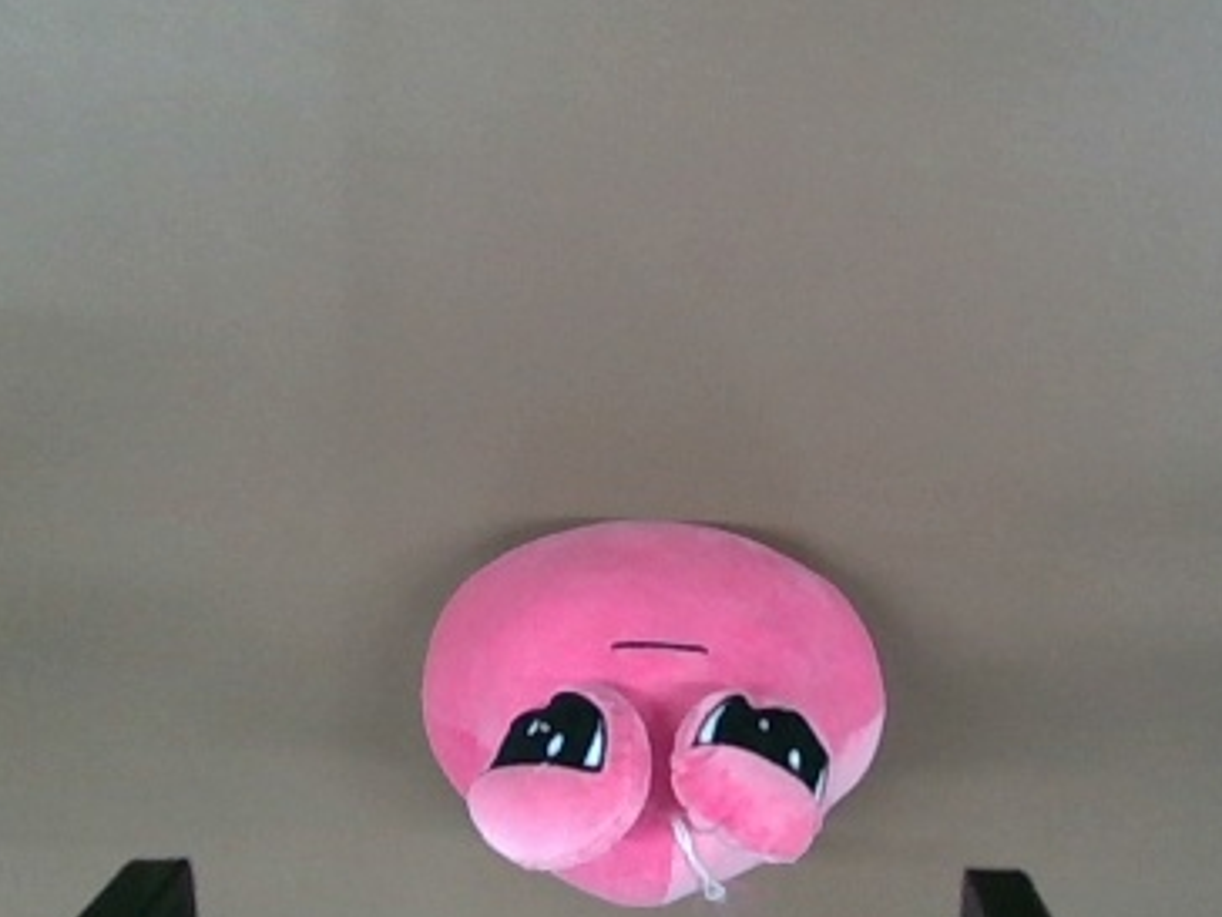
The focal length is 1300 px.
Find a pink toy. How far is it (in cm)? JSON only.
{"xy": [652, 693], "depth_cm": 44.9}
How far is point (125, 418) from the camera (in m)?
0.585
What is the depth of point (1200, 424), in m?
0.574
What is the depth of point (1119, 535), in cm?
58.5
